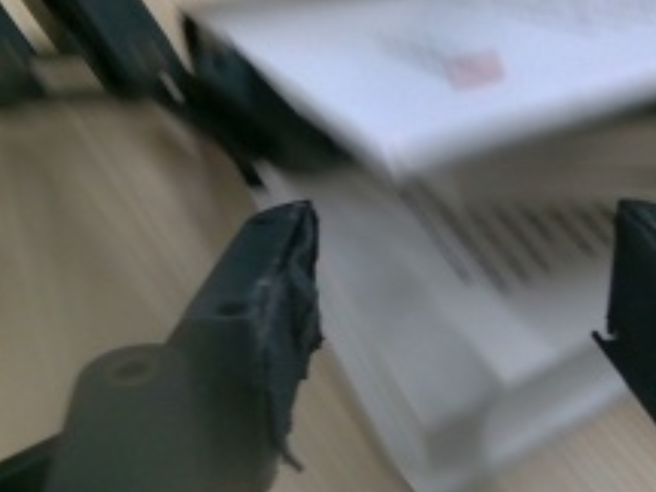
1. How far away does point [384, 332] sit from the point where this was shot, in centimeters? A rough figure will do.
~17 centimeters
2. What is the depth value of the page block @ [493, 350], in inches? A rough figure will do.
~6 inches
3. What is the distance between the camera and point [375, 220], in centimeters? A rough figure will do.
~19 centimeters
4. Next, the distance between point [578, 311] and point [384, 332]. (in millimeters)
~51 millimeters
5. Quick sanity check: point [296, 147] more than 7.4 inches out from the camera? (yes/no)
no
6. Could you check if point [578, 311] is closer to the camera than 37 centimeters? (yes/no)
yes
